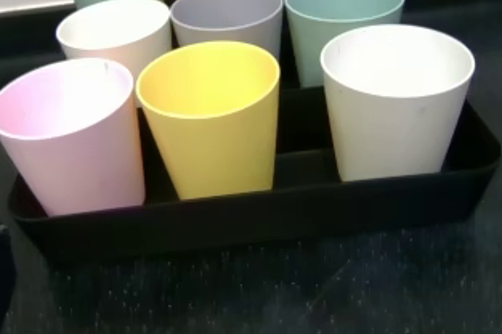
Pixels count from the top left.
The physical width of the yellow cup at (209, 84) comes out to 6 centimetres.
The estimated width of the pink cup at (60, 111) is 6 centimetres.
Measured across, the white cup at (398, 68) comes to 7 centimetres.
